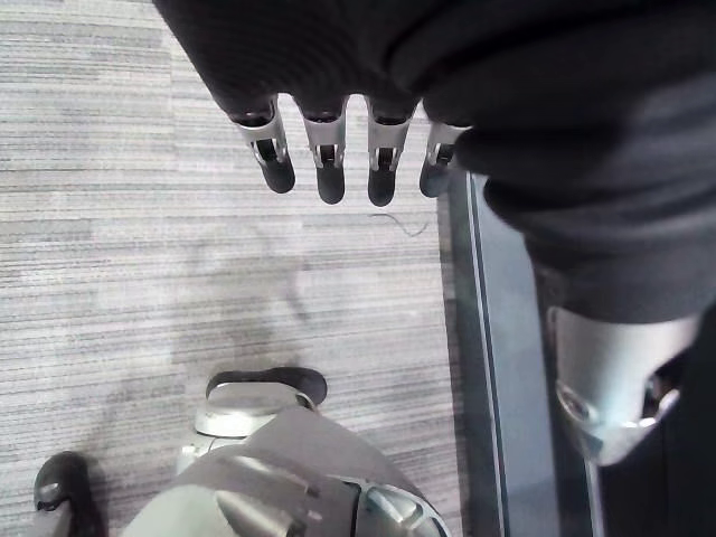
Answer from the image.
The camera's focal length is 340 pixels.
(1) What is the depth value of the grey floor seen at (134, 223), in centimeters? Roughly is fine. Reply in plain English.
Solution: The grey floor seen at (134, 223) lies at roughly 51 cm from the camera.
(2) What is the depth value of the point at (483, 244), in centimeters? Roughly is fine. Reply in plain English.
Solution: The point at (483, 244) lies at roughly 51 cm from the camera.
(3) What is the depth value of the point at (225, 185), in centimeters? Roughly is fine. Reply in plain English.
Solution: The point at (225, 185) lies at roughly 54 cm from the camera.
